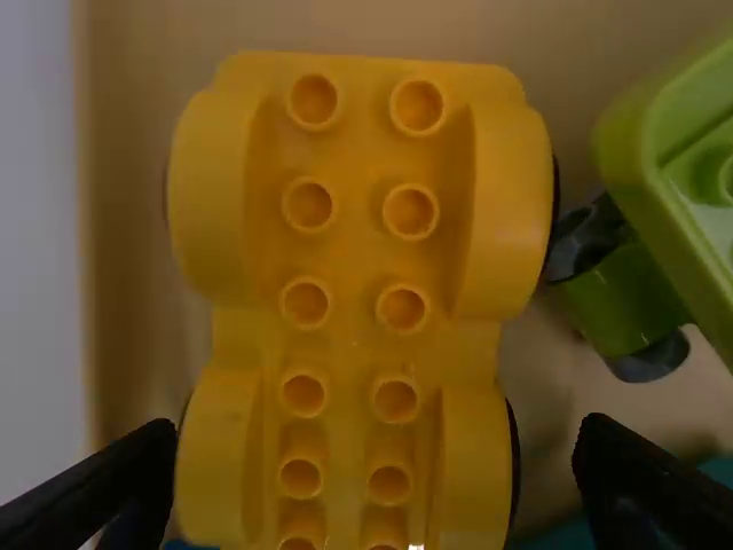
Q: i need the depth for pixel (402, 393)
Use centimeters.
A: 7.3 cm
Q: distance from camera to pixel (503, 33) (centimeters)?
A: 9.2 cm
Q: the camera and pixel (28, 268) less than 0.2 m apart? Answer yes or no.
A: Yes
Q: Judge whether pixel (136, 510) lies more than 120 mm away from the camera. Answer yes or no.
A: No
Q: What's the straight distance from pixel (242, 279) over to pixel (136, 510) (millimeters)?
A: 51 mm
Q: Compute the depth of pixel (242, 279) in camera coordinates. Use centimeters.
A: 6.6 cm
